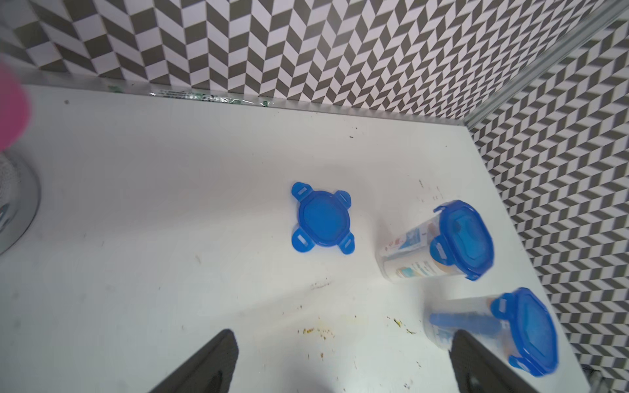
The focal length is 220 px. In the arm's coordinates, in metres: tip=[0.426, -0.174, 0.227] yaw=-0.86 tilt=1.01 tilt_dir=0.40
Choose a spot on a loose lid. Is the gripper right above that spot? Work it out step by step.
Loose lid: at (321, 217)
Going straight down, the gripper lands at: (257, 331)
Offset right in the picture ≈ 0.074 m
Offset up in the picture ≈ 0.147 m
Picture right, in the arm's axes = (cos(yaw), sin(yaw)) = (cos(-0.86), sin(-0.86)) = (0.652, -0.758)
Picture up, in the arm's axes = (-sin(yaw), cos(yaw)) = (0.758, 0.652)
Move = offset right · picture right + offset up · picture up = 0.074 · (0.652, -0.758) + 0.147 · (0.758, 0.652) = (0.160, 0.040) m
New position = tip + move = (0.426, -0.174) + (0.160, 0.040) = (0.586, -0.134) m
Distance to move = √(0.160² + 0.040²) = 0.165 m
Lined up (within 0.02 m)? 0.165 ≥ 0.02, so no
